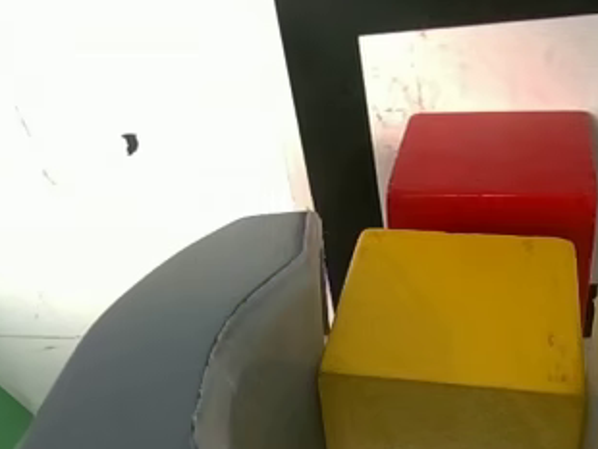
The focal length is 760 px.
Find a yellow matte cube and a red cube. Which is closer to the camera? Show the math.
Yellow matte cube: at (452, 361), depth ~ 11.1 cm
Red cube: at (473, 172), depth ~ 15.1 cm
Depths: 11.1 < 15.1
Answer: yellow matte cube
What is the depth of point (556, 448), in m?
0.109
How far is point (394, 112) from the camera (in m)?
0.180
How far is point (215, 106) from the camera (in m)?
0.190
